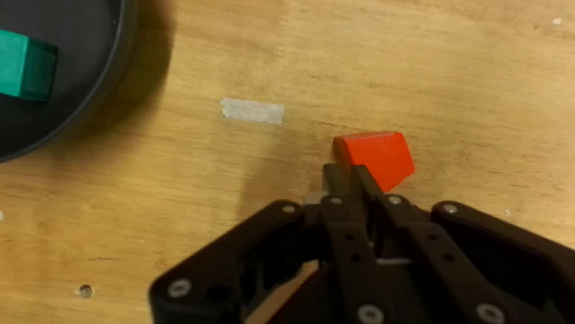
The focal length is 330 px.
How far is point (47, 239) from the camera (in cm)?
22.5
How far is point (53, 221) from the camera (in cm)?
22.3
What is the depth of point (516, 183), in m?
0.231
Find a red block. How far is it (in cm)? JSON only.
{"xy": [382, 155], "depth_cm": 18.4}
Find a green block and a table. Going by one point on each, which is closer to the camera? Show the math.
Green block: pixel (27, 65), depth ≈ 18.3 cm
Table: pixel (493, 113), depth ≈ 22.5 cm
Compare the depths: 18.3 < 22.5
Closer to the camera: green block
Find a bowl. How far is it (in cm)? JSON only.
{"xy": [87, 54], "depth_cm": 20.5}
